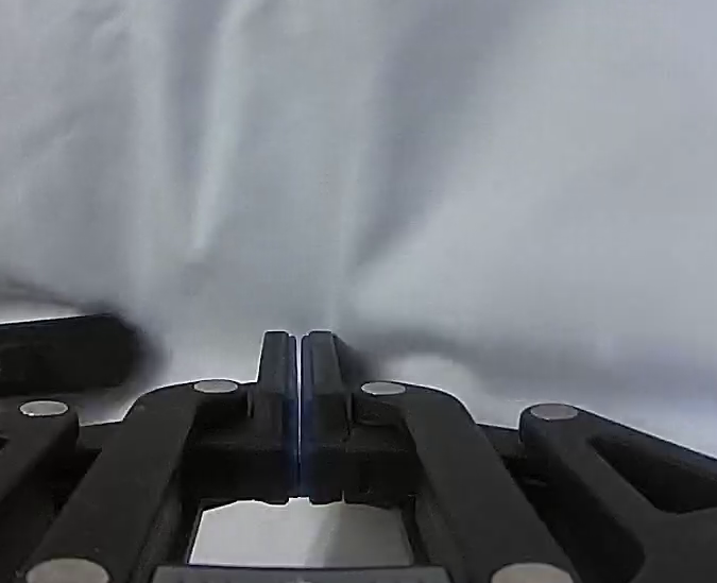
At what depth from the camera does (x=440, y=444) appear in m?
0.087

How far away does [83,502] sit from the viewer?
0.071 m

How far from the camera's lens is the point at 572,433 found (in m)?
0.088

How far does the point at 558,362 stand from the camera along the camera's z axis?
0.365 ft

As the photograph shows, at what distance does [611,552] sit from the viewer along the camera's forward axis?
7.0 cm

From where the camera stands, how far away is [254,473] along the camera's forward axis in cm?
9.8

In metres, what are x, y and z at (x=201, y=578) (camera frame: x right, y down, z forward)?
(-0.013, 0.024, 0.062)

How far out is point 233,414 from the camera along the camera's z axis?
3.99 inches

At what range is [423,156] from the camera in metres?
0.117

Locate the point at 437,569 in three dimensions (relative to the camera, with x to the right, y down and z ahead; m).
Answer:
(0.007, 0.024, 0.064)

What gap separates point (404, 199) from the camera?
0.120 metres

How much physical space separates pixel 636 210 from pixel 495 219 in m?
0.020

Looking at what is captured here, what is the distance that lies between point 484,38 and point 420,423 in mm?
57

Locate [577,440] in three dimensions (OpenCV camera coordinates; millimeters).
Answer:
(25, 17, 87)
